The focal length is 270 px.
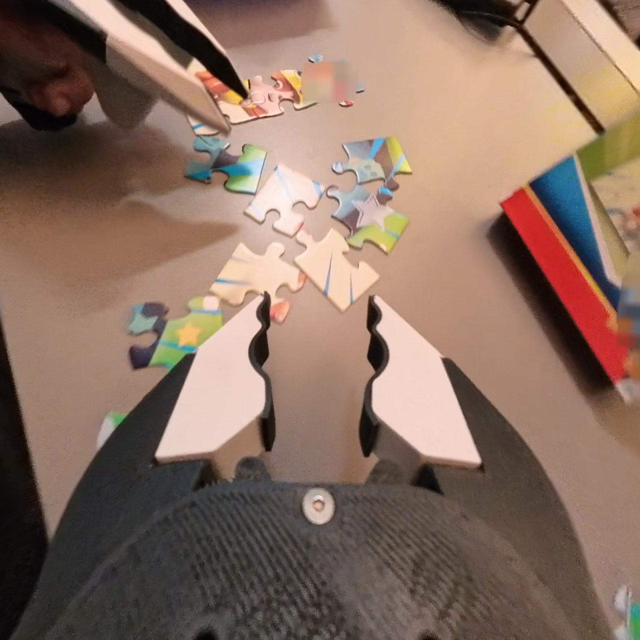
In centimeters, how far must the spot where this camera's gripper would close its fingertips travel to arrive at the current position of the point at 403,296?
9.6

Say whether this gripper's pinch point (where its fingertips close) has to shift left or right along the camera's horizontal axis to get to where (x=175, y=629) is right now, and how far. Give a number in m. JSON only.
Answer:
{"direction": "left", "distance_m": 0.020}

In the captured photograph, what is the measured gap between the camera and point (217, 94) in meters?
0.243

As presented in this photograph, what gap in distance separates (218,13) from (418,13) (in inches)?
9.11

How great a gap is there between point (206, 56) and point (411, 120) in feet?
0.637

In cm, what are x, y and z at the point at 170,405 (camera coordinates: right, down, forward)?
(-4.1, 2.3, 7.3)

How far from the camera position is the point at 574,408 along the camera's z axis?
21.5 centimetres

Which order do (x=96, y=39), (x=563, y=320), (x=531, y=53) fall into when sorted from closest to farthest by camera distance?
(x=96, y=39) → (x=563, y=320) → (x=531, y=53)

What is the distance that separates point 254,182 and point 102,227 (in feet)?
0.390

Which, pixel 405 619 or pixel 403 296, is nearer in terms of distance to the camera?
pixel 405 619

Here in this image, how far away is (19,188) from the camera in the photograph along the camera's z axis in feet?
0.642

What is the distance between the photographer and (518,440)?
0.215 ft

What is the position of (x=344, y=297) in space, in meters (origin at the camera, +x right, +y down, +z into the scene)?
(0.019, -0.018, 0.211)

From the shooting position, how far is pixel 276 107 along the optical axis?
250mm

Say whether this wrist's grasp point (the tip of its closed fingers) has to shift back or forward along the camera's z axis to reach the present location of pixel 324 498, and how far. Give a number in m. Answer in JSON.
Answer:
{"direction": "back", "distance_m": 0.101}

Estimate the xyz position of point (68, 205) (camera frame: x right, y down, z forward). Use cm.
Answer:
(-18.5, -8.5, 19.8)

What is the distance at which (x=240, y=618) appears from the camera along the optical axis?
1.50 inches

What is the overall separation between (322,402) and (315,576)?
14.8cm

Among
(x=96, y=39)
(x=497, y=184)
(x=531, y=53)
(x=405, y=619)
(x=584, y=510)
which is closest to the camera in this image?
(x=405, y=619)

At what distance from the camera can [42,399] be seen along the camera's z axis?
164 millimetres

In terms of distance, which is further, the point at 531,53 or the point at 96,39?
the point at 531,53

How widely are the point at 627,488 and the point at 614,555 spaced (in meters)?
0.048

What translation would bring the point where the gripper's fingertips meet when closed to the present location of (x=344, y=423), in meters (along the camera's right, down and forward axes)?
(0.017, 0.087, 0.035)

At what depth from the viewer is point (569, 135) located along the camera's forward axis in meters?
0.301

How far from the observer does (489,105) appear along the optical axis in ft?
0.968

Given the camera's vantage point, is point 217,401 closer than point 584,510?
Yes

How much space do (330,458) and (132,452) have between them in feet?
0.467
